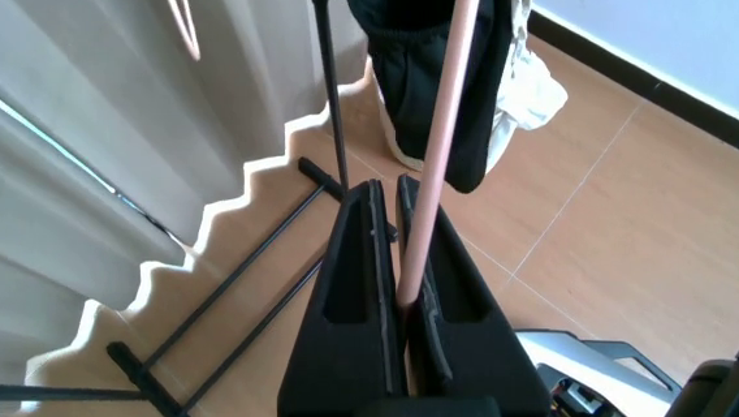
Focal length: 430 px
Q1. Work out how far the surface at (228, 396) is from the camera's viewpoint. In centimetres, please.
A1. Estimated at 110 cm.

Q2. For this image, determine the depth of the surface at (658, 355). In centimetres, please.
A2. 113 cm or so.

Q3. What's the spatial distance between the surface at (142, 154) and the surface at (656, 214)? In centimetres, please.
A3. They're about 142 cm apart.

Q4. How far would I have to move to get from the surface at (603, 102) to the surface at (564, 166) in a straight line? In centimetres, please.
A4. approx 31 cm

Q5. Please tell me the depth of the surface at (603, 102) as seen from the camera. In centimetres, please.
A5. It's 148 cm away.

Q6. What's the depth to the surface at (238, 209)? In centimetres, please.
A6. Estimated at 132 cm.

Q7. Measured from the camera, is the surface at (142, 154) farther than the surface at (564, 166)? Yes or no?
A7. no

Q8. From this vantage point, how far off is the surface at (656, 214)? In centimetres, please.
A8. 130 cm.

